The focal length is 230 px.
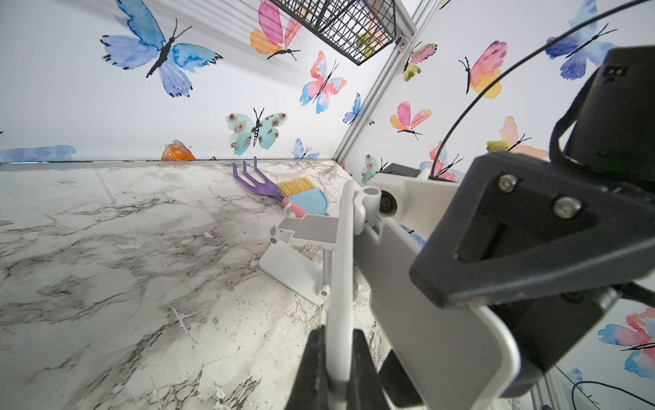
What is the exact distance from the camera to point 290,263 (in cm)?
36.3

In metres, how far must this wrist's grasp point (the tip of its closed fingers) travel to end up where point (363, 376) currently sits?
0.030

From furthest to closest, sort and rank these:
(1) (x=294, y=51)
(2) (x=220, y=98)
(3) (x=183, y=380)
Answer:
(1) (x=294, y=51)
(2) (x=220, y=98)
(3) (x=183, y=380)

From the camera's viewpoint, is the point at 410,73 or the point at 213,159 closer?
the point at 213,159

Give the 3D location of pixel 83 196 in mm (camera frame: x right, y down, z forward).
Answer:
(-291, -13, 269)

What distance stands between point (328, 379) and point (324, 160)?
71.8 centimetres

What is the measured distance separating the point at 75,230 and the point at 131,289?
0.291 ft

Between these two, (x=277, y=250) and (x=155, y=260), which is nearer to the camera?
(x=155, y=260)

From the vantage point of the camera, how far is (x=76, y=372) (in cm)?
17.8

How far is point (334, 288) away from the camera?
8.3cm

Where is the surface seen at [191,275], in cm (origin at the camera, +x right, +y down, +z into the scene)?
(-16.5, 7.4, 27.2)

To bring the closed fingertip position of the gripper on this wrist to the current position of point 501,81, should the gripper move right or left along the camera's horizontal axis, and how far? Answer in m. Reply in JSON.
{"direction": "right", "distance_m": 0.421}

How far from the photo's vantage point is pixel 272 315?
292mm

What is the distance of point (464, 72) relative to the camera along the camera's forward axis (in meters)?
0.607

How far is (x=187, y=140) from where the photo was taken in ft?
1.374

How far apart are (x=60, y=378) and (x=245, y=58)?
43.7cm

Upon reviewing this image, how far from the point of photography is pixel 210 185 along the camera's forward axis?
1.293ft

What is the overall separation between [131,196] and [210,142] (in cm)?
18.9

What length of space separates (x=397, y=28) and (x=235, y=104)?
1.557 ft

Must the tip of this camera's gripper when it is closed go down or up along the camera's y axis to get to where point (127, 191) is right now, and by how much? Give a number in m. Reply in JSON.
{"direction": "up", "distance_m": 0.072}

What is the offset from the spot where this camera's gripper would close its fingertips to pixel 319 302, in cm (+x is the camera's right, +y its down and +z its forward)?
(-1.6, 8.0, 24.7)

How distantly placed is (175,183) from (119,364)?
23.5 centimetres

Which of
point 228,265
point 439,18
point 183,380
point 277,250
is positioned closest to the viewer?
point 183,380

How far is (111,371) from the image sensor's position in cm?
18.7

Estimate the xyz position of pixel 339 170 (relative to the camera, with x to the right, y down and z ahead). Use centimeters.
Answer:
(3.1, -11.9, 76.0)

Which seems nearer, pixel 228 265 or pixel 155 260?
pixel 155 260

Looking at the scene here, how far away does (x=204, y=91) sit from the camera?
388mm
